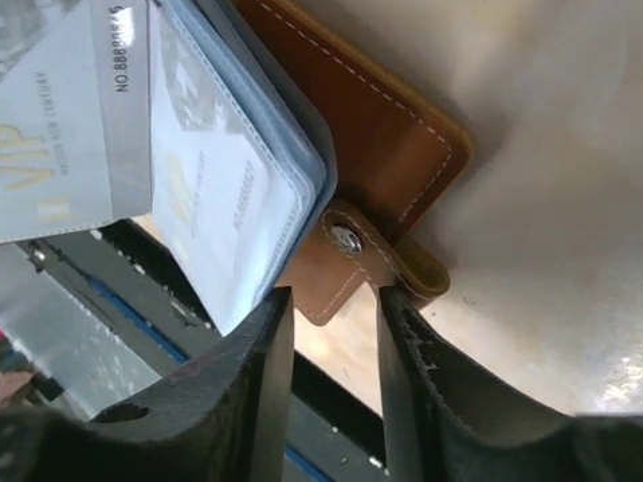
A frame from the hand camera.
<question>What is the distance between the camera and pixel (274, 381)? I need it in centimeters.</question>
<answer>Around 10.6 cm</answer>
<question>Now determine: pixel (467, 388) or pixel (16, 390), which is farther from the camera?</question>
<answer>Pixel (16, 390)</answer>
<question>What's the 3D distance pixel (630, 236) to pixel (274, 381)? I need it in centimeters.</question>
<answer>Around 7.1 cm</answer>
